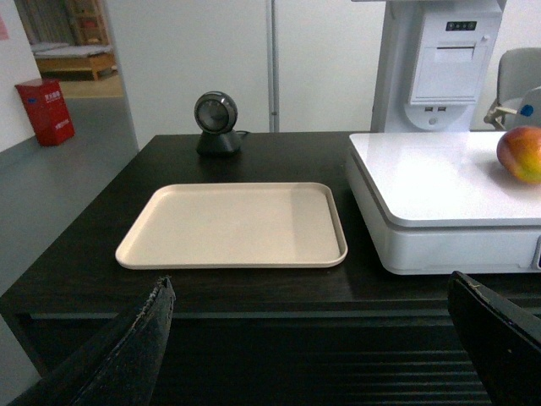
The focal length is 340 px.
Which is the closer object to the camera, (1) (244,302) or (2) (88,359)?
(2) (88,359)

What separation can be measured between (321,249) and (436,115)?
382mm

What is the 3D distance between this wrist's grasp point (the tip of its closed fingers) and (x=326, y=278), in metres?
0.319

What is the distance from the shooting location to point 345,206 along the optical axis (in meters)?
0.549

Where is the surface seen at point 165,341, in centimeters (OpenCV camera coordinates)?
(-3.2, 3.7, 9.6)

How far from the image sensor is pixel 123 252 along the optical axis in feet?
1.481

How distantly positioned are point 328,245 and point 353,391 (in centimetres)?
19.1

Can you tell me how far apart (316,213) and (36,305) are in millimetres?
380

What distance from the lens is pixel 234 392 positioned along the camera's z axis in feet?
1.431

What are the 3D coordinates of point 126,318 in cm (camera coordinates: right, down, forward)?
(-3.6, 2.5, 8.0)

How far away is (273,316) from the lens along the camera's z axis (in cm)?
38.7

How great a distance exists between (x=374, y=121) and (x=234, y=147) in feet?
0.997

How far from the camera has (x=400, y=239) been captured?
36.8cm

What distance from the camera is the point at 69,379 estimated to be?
0.209 feet

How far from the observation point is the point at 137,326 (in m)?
0.079

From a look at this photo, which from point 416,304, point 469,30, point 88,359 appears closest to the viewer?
point 88,359

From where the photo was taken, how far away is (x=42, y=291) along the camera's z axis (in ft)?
1.319

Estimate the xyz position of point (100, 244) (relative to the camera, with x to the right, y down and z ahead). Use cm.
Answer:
(-25.2, 4.8, 47.9)

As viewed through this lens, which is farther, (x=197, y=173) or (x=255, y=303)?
(x=197, y=173)

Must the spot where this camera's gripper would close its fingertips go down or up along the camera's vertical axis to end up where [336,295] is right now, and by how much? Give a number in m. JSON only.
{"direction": "down", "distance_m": 0.073}

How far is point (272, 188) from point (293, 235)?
0.468 feet

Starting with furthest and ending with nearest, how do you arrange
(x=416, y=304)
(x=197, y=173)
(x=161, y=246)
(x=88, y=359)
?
1. (x=197, y=173)
2. (x=161, y=246)
3. (x=416, y=304)
4. (x=88, y=359)

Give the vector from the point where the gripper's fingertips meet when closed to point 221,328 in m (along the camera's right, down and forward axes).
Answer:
(-0.074, 0.113, 0.293)

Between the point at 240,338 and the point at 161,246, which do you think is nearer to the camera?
the point at 240,338

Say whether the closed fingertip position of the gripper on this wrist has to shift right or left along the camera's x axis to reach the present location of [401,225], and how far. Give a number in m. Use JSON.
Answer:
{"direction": "right", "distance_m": 0.122}

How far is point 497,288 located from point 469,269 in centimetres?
4.3

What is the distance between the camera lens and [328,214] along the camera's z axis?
526mm
